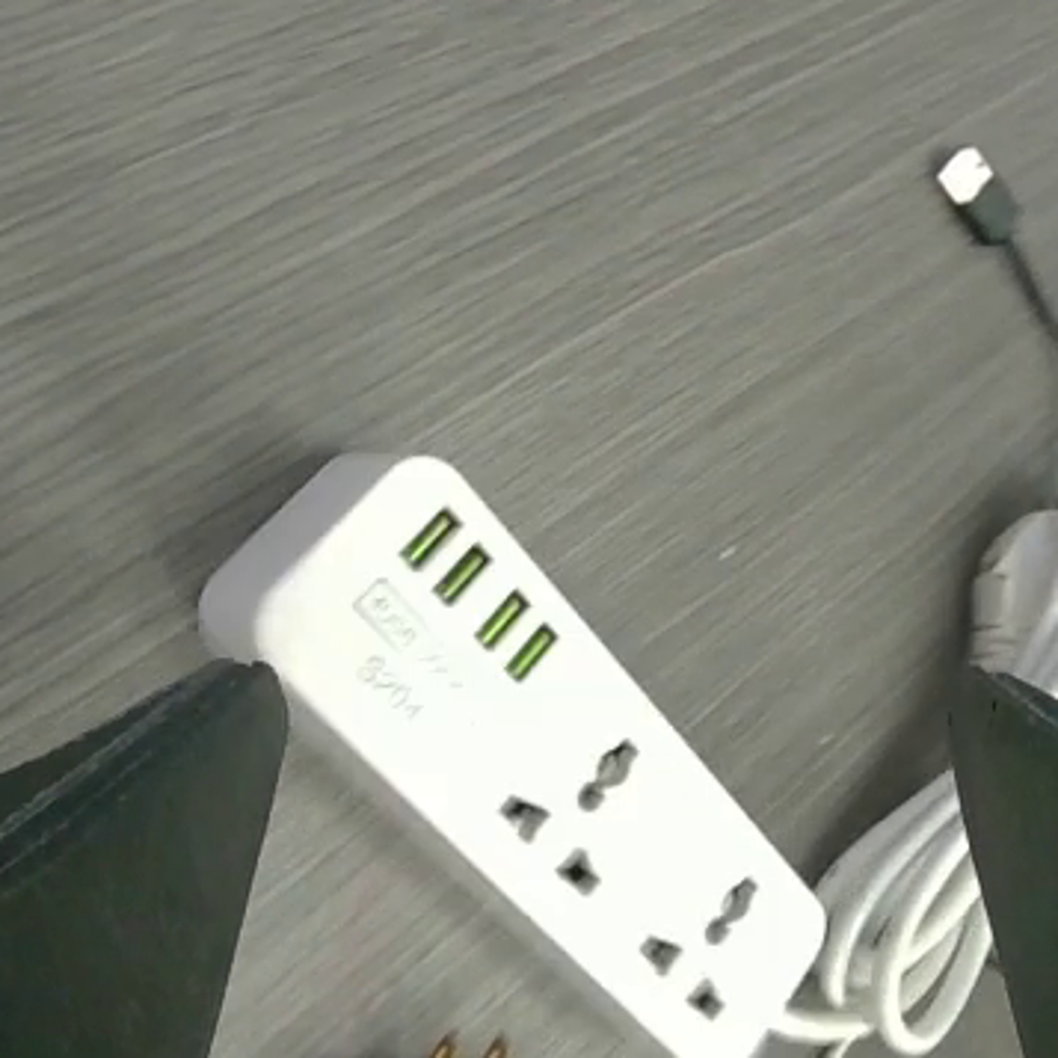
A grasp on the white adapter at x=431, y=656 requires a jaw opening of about 4.9 centimetres.
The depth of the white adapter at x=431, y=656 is 21.5 centimetres.
